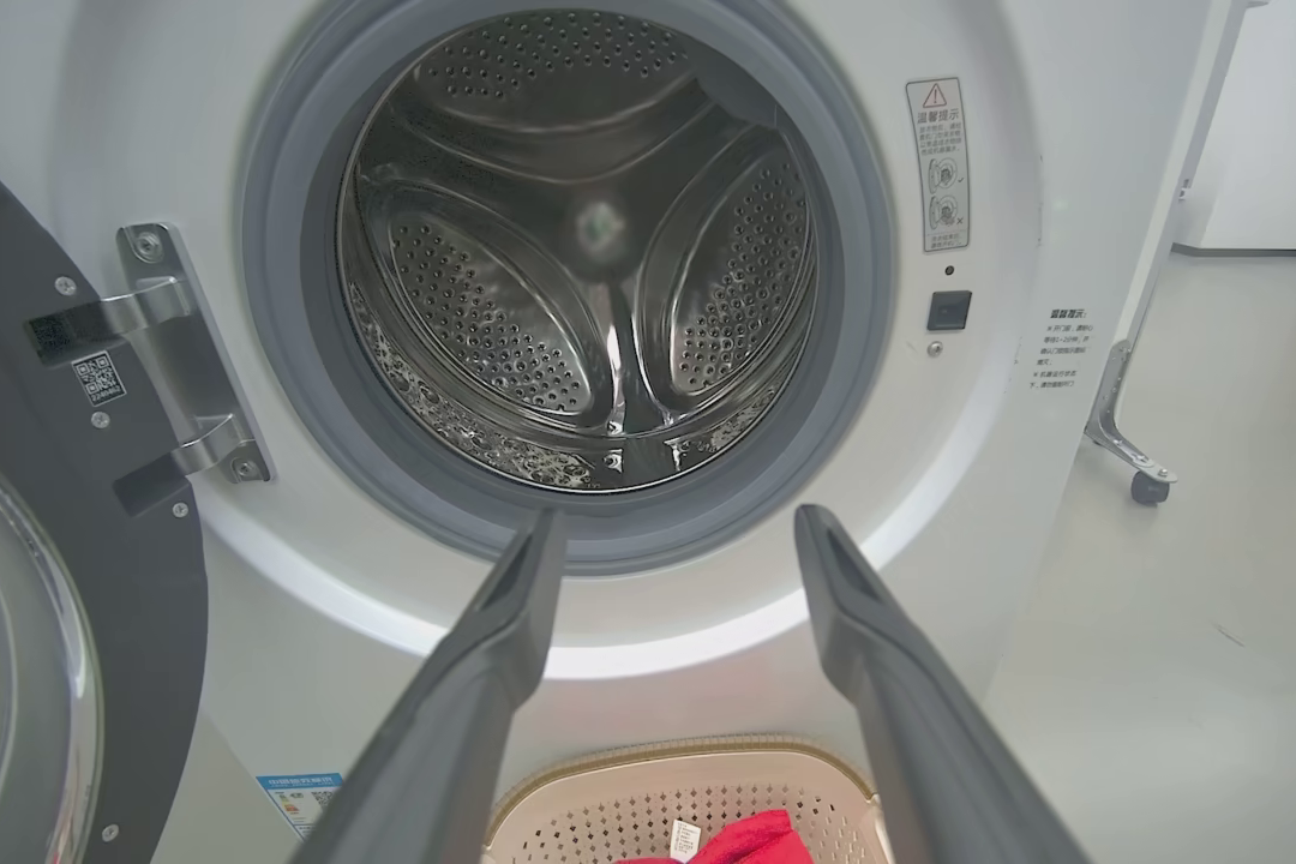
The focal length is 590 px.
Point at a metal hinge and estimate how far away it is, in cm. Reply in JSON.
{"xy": [180, 352], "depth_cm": 29.2}
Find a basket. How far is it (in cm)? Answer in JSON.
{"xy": [591, 814], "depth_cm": 47.2}
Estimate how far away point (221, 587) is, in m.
0.361
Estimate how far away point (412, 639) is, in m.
0.391
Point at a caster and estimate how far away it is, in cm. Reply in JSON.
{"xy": [1151, 490], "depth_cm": 96.0}
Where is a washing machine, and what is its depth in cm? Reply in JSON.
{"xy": [244, 271], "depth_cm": 28.3}
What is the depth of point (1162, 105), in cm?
26.2
